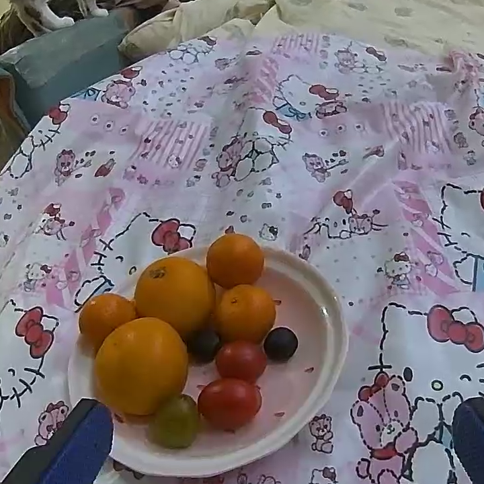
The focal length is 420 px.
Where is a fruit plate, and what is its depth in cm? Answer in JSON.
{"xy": [296, 388], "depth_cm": 26.1}
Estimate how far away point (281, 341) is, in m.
0.280
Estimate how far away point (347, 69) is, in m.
0.628
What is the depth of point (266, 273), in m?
0.328
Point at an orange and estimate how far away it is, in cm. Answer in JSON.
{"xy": [139, 364], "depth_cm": 23.9}
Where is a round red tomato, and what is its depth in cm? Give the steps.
Pixel: (229, 402)
Endpoints: (197, 405), (261, 405)
Size in the image = 261 - 197 = 64 px
Physical size: about 3.9 cm
Depth = focal length * physical size / size in the image = 420 * 3.9 / 64 = 25.6 cm
